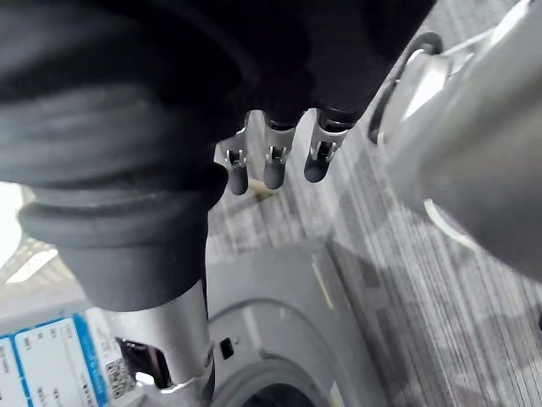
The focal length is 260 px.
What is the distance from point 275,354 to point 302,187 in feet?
1.441

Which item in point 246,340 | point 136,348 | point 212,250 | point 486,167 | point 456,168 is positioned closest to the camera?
point 136,348

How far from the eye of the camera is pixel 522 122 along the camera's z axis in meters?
0.116

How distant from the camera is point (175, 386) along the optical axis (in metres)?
0.068

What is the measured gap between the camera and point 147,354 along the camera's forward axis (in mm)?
63

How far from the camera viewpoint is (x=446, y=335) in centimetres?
52.6

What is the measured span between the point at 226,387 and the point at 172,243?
24.5cm

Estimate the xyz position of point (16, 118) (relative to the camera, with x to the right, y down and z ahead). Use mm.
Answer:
(-36, -14, 37)

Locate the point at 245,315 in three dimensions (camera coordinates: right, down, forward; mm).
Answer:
(-21, 115, 292)

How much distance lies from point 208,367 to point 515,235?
17.1 cm

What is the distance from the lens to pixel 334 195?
631 mm

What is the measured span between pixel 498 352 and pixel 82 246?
27.73 inches

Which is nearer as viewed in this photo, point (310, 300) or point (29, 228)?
point (29, 228)

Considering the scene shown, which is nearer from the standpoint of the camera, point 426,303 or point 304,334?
point 304,334

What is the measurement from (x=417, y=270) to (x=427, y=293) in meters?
0.050

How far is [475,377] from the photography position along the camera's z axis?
50.4 centimetres

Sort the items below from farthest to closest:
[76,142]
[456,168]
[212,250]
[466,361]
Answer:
1. [212,250]
2. [466,361]
3. [456,168]
4. [76,142]

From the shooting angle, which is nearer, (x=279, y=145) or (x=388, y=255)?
(x=279, y=145)

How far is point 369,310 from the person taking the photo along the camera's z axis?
1.959 feet

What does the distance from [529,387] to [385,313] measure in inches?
10.76

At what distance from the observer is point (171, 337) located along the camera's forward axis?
63mm

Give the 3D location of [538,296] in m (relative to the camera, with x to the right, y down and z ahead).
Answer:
(0.501, 0.149, 0.456)

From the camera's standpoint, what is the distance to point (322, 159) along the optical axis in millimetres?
164
